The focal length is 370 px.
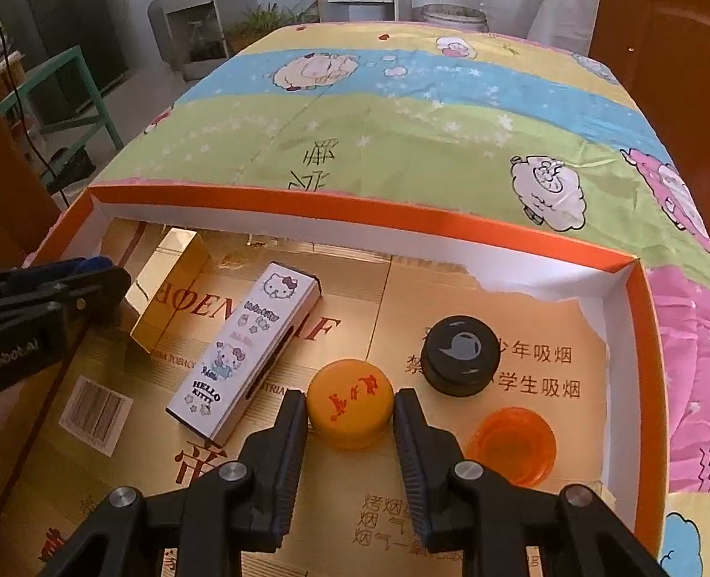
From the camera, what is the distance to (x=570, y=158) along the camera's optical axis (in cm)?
21.6

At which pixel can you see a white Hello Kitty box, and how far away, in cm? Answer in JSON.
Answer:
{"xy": [247, 357], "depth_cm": 13.1}

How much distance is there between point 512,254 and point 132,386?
175mm

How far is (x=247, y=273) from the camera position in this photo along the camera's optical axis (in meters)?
0.170

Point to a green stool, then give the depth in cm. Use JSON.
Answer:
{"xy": [96, 96], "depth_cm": 107.3}

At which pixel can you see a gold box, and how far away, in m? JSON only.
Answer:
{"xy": [169, 294], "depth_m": 0.155}

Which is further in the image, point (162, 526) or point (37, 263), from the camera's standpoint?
point (37, 263)

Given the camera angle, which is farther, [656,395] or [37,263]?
[37,263]

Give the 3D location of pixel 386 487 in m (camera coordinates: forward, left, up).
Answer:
(0.112, -0.011, -0.067)

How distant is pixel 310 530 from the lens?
10.4 cm

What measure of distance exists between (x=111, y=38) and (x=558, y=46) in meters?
2.639

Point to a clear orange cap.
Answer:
(512, 445)

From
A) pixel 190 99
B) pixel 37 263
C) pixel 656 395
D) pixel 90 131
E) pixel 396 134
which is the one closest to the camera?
pixel 656 395

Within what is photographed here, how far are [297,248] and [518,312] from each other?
0.105 meters

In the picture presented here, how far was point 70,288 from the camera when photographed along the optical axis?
0.127 meters

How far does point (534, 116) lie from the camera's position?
9.86 inches

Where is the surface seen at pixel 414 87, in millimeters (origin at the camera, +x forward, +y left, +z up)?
(279, -50, 171)

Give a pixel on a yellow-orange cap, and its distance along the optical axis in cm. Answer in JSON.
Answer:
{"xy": [350, 403], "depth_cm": 11.5}

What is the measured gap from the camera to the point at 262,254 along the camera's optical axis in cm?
17.6

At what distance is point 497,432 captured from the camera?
11.2cm

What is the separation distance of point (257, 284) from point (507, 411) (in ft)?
0.360

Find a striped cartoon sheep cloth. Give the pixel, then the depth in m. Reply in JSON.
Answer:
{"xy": [417, 125], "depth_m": 0.240}

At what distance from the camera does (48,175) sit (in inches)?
41.23
